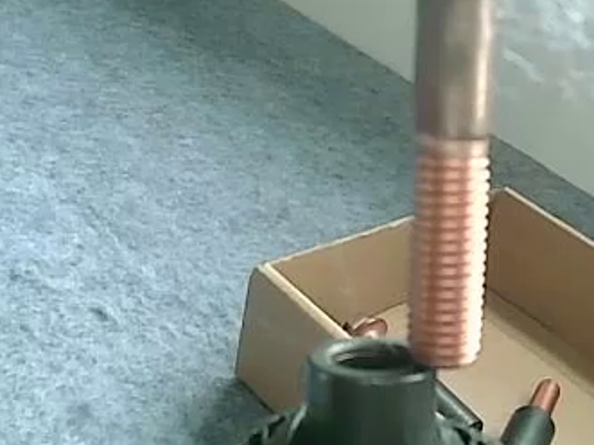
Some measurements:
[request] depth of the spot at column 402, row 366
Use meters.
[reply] The spot at column 402, row 366 sits about 0.110 m away.
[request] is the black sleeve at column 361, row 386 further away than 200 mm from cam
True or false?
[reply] False.
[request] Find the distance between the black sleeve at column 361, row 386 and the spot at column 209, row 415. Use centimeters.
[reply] Looks like 19.2 cm.
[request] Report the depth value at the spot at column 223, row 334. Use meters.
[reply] That's 0.324 m.
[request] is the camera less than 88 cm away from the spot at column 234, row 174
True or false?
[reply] True.
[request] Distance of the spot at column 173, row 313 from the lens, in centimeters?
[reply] The spot at column 173, row 313 sits about 32.9 cm away.
